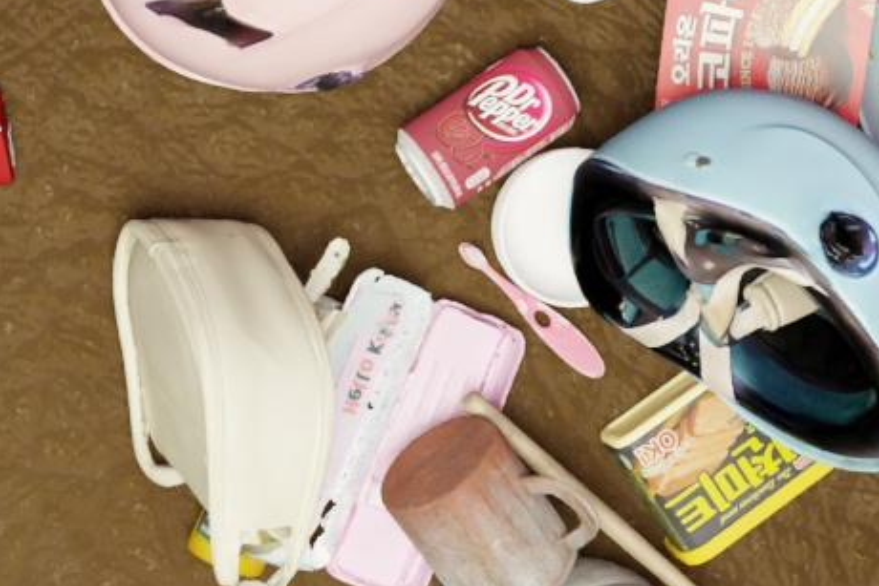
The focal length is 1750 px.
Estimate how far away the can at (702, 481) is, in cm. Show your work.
Edge pixels: (685, 564), (825, 463)
Real span ≈ 11.9 cm
Span in the image = √((825 - 685)² + (564 - 463)²) = 173 px
Depth = focal length · real span / span in the image = 1750 · 11.9 / 173 = 120.4 cm
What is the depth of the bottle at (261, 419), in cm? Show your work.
Edge pixels: (269, 279), (254, 585)
Real span ≈ 21.0 cm
Span in the image = √((269 - 254)² + (585 - 279)²) = 306 px
Depth = focal length · real span / span in the image = 1750 · 21.0 / 306 = 120.1 cm
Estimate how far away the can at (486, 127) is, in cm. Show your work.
Edge pixels: (412, 181), (567, 75)
Real span ≈ 12.4 cm
Span in the image = √((567 - 412)² + (181 - 75)²) = 188 px
Depth = focal length · real span / span in the image = 1750 · 12.4 / 188 = 115.4 cm
